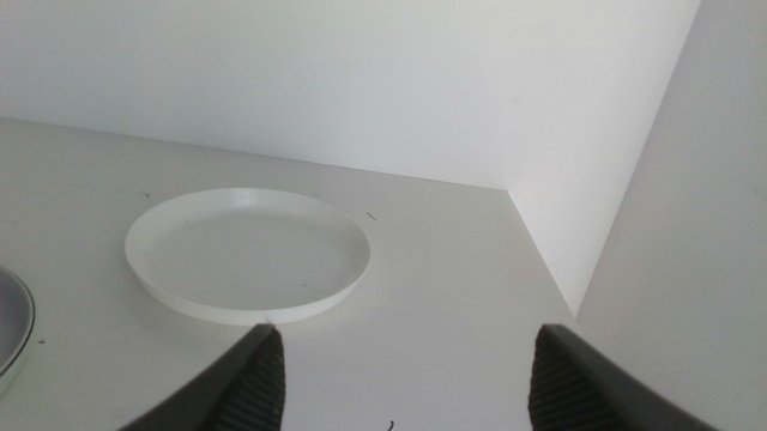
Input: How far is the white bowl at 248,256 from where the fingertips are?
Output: 13.6 in.
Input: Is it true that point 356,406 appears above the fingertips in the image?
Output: No.
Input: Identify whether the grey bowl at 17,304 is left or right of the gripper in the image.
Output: Left.
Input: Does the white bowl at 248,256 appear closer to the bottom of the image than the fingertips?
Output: No.
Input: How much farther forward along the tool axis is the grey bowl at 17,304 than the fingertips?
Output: 7.6 in.
